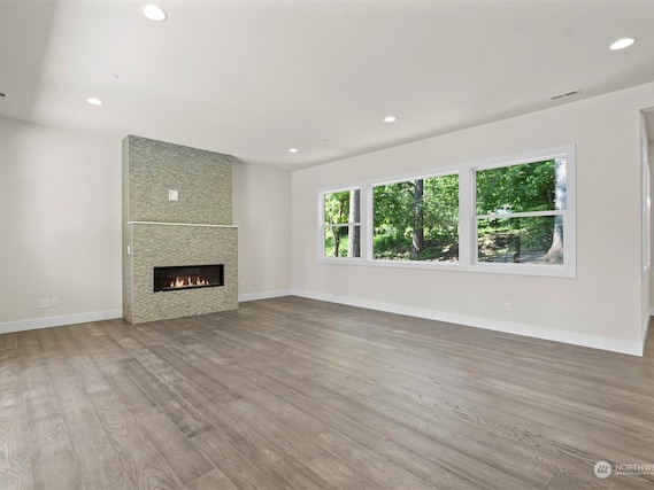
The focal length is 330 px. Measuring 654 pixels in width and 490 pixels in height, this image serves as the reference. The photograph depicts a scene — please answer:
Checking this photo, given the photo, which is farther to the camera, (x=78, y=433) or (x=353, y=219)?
(x=353, y=219)

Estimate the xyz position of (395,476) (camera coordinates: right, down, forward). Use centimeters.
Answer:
(34, 115, 168)

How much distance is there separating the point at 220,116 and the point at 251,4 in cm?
214

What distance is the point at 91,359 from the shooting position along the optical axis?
10.6ft

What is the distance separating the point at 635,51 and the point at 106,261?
6.55m

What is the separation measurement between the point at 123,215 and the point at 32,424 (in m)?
3.64

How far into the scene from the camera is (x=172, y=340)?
393 centimetres

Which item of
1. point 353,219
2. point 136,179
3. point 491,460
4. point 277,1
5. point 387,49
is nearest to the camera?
point 491,460

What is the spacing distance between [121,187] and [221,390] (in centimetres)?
405

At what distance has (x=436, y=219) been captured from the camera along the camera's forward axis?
17.6 ft

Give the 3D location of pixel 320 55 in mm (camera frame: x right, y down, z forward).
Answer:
(-64, -1606, 2836)

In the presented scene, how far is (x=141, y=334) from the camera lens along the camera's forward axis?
4.18m

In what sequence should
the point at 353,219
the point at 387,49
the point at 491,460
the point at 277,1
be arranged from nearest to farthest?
the point at 491,460
the point at 277,1
the point at 387,49
the point at 353,219

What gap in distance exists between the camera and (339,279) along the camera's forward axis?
659 cm

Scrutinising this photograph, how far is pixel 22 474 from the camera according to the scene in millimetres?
1608

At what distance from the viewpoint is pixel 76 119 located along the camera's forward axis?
423 centimetres

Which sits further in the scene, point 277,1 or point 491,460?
point 277,1

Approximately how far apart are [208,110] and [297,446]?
145 inches

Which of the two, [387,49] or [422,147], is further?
[422,147]

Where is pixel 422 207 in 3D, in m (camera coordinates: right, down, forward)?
(1.55, -0.62, 5.56)

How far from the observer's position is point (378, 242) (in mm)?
6122

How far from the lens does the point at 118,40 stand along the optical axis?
8.36ft

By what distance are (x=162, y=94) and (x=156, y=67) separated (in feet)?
1.94
